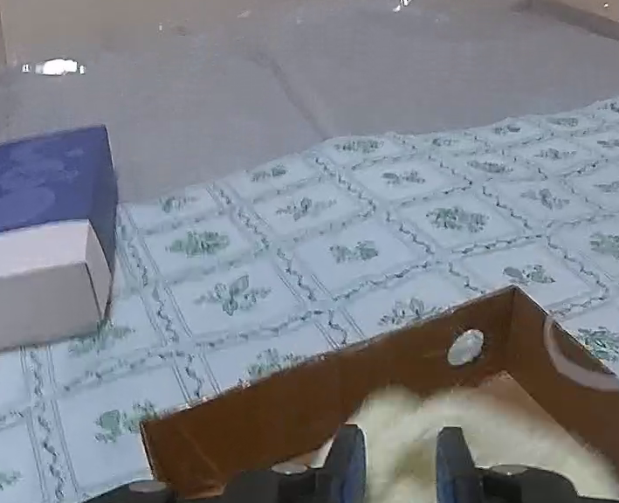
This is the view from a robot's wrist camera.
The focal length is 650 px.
Calculate the distance from pixel x=527, y=425 to pixel x=222, y=331. I need it in cm. Roughly is fine. Say it as you would aloud.
Twenty centimetres.
At what distance from the camera does pixel x=478, y=18 appear (cm)? Roughly is fine. Say it as you would aloud.
One hundred fifteen centimetres.
Measure how far pixel x=557, y=23 and pixel x=561, y=412 are from each other. I need it in cm. Roughly is fine. Say it as you would aloud.
One hundred eight centimetres.
Straight-line distance, pixel x=478, y=18 to pixel x=332, y=299 (cm)? Roughly is fine. Say it as you would aloud.
Ninety-one centimetres.
Quick one: depth of pixel x=222, y=331 (cm)? Roughly is fine. Say it as you would aloud.
Forty-two centimetres.
